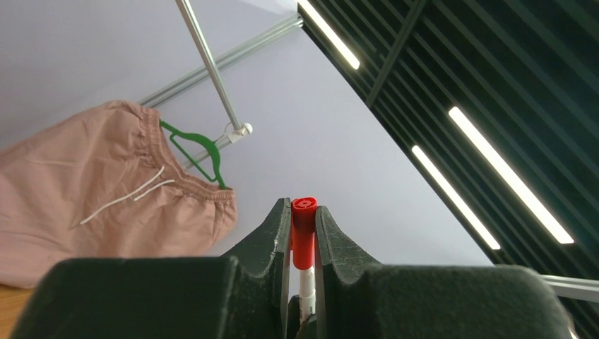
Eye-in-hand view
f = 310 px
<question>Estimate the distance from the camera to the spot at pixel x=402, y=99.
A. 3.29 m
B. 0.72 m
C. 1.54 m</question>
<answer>A.</answer>
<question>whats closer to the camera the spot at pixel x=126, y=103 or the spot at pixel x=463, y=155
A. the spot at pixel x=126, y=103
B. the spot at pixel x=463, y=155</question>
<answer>A.</answer>
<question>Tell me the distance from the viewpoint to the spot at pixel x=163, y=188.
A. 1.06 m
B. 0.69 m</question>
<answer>B.</answer>
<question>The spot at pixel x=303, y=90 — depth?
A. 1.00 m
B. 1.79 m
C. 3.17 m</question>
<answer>A.</answer>
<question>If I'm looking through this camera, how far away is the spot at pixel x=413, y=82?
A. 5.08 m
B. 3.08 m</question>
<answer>B.</answer>
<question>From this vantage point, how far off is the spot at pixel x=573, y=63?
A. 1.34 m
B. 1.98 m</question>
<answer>B.</answer>
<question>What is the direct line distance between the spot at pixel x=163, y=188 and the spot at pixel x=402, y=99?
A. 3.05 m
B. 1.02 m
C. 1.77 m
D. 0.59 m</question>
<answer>A.</answer>
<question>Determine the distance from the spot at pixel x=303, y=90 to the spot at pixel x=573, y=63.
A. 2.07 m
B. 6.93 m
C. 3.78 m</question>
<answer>A.</answer>
